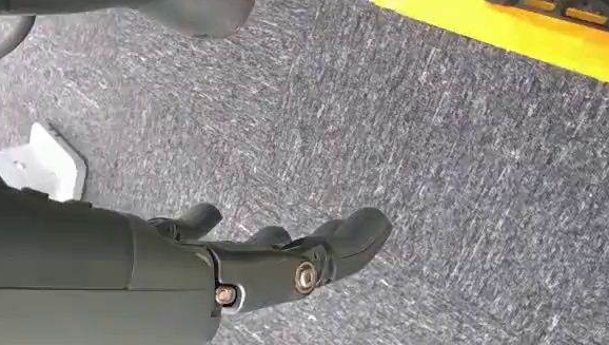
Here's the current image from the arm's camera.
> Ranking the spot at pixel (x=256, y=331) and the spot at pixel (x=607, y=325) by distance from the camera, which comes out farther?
spot at pixel (x=256, y=331)
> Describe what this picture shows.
A dark robotic hand with jointed fingers is over a speckled grey carpet-like surface, with a white object at the left and a yellow-edged item with black parts at the top right.
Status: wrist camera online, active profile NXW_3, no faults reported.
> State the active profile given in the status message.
NXW_3
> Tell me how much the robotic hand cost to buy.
I can't tell what the robotic hand cost from a photo.
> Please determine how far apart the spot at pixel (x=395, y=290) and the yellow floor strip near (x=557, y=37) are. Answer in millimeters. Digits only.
409
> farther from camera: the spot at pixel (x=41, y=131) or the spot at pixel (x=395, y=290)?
spot at pixel (x=41, y=131)
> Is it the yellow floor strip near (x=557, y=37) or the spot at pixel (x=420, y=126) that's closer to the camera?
yellow floor strip near (x=557, y=37)
